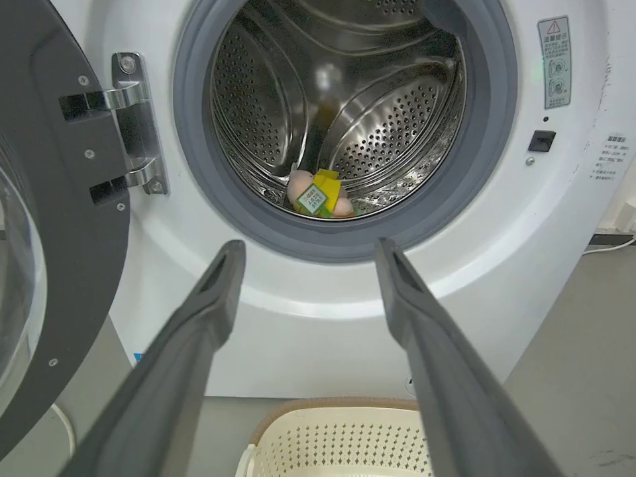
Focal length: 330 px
What depth does the camera see the spot at pixel [604, 272] at? I need it in centimeters. Use a full sentence.
Answer: Judging by eye, the spot at pixel [604, 272] is 91.2 cm from the camera.
Is it more than 50 cm from the camera to the spot at pixel [564, 125]? Return a boolean.
Answer: false
From where the camera sits, does the spot at pixel [583, 24] lie nearer than the spot at pixel [318, 401]? Return a boolean.
Answer: true
More than 60 cm between the camera and the spot at pixel [163, 271]? Return a boolean.
Answer: false
Estimate depth: the spot at pixel [359, 255]. I need it in centimeters. Use a full sentence.
Answer: Relative to the camera, the spot at pixel [359, 255] sits at a depth of 41.1 cm.
Let me check the distance from the spot at pixel [359, 255] to the spot at pixel [318, 401]. I need it in centimeters. Use a full sentence.
Answer: distance from the spot at pixel [359, 255] to the spot at pixel [318, 401] is roughly 20.3 cm
Depth of the spot at pixel [581, 23] from the viewer? I need it in centimeters. Use a full sentence.
Answer: The spot at pixel [581, 23] has a depth from the camera of 26.9 cm.
